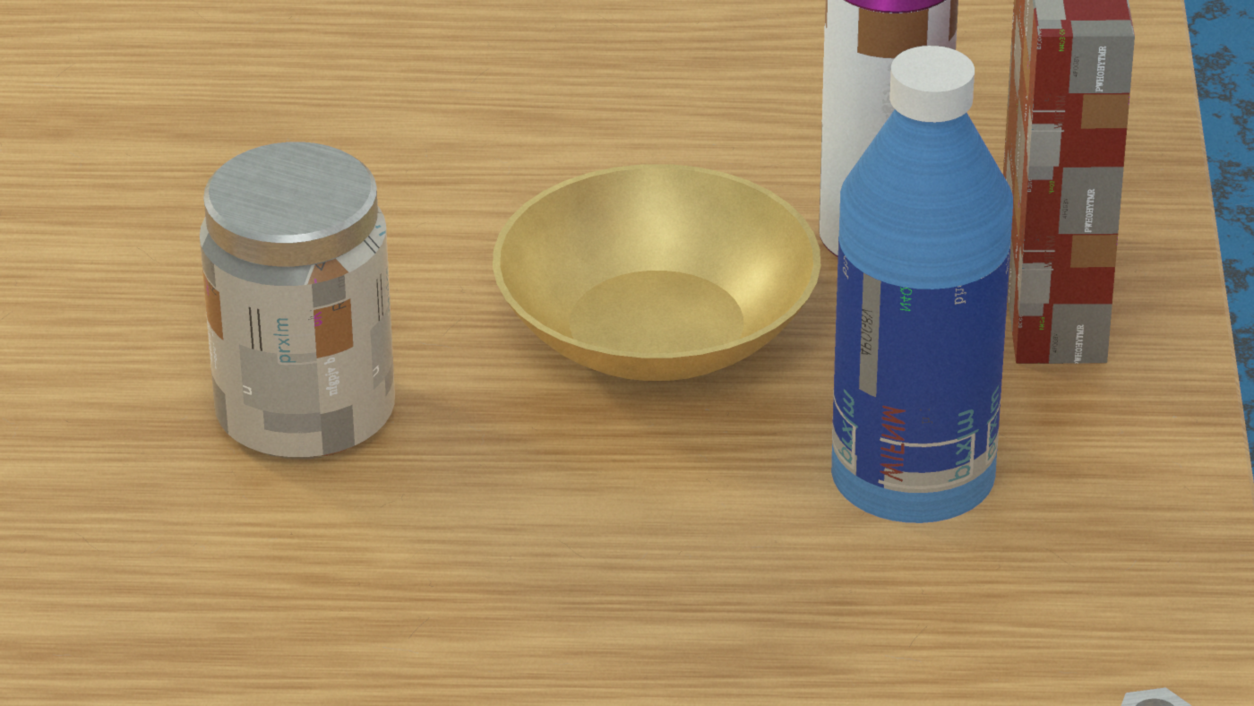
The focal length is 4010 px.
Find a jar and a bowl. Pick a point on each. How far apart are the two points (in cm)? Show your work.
Jar: pixel (297, 300), depth ≈ 150.9 cm
Bowl: pixel (657, 269), depth ≈ 165.4 cm
Gap across the image ≈ 13.7 cm
Depth gap = 165.4 - 150.9 = 14.5 cm
Straight-line distance = √(gap across the image² + depth gap²) = √(13.7² + 14.5²) = 19.9 cm
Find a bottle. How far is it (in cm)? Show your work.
Pixel: (921, 303)
Opposite edges: (837, 280), (1007, 288)
Span in pixels = √((1007 - 837)² + (288 - 280)²) = 170 px
True span ≈ 6.3 cm
Depth = focal length · true span / span in pixels = 4010 · 6.3 / 170 = 148.6 cm
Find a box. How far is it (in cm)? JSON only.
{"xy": [1066, 174], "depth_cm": 155.1}
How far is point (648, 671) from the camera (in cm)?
146.5
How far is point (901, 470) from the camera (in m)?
1.52
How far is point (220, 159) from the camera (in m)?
1.73
